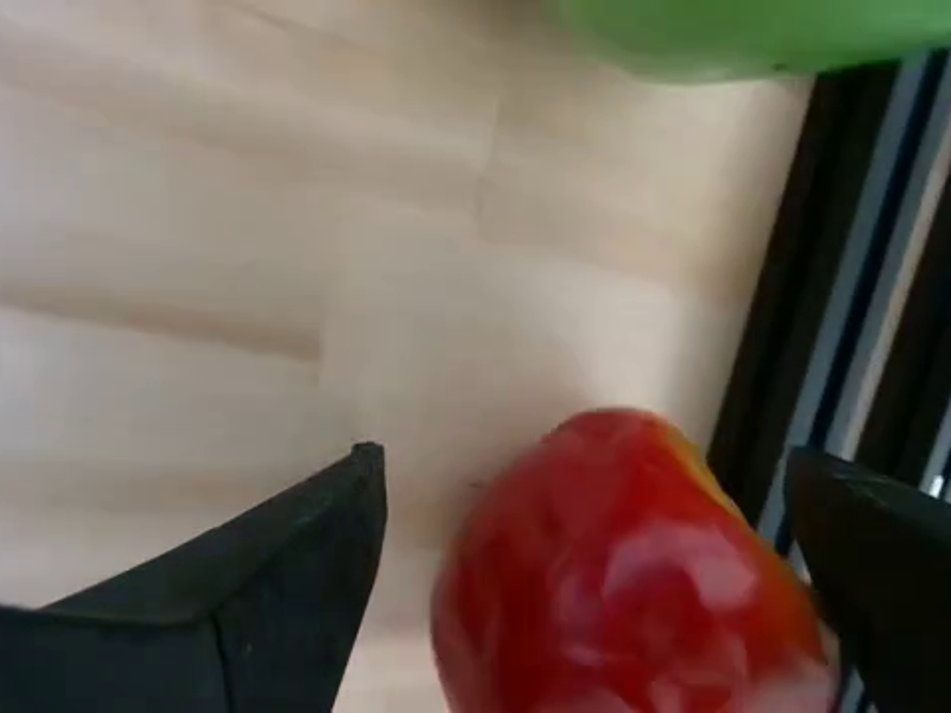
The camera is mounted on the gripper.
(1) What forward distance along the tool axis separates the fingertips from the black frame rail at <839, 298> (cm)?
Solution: 3.0 cm
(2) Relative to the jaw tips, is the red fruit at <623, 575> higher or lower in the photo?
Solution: Lower
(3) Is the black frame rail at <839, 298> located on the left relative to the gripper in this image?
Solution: Nope
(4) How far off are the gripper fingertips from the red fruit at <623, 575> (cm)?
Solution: 2.4 cm
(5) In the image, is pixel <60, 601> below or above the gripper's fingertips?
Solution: Below
